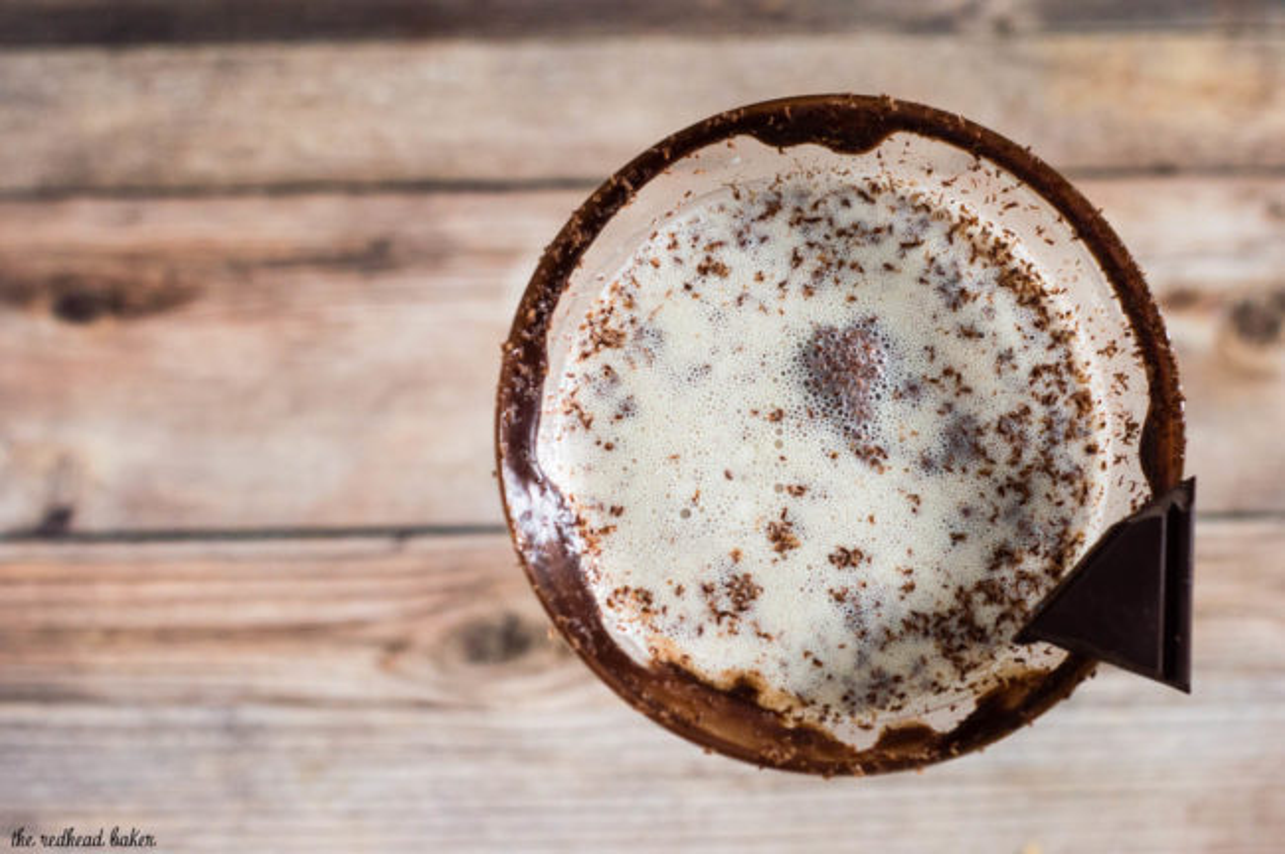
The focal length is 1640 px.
| the chocolate shard garnish at (1131, 594) z-depth | 20.1 cm |
